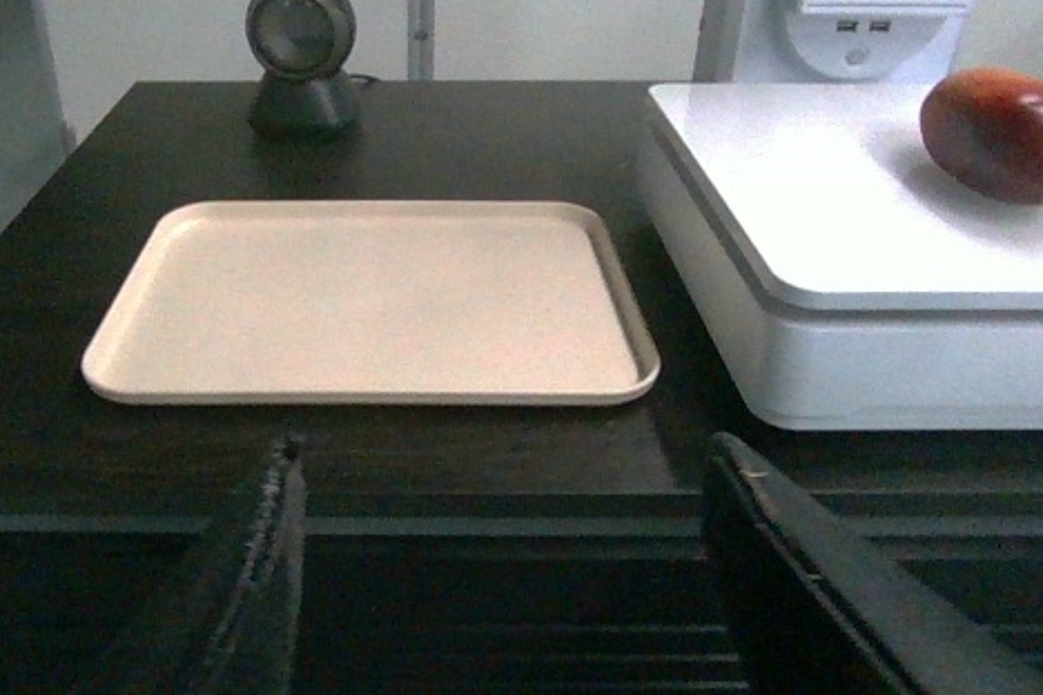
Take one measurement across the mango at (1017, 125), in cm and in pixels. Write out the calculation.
Physical size ≈ 6.2 cm
Endpoints: (993, 197), (1033, 78)
Size in the image = √((1033 - 993)² + (197 - 78)²) = 126 px
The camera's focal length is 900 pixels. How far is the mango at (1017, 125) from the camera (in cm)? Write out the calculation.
Depth = focal length × physical size / size in the image = 900 × 6.2 / 126 = 44.3 cm
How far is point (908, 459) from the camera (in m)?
0.410
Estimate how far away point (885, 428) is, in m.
0.399
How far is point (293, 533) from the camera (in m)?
0.105
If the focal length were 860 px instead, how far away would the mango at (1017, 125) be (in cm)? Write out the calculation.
Depth = focal length × physical size / size in the image = 860 × 6.2 / 126 = 42.3 cm
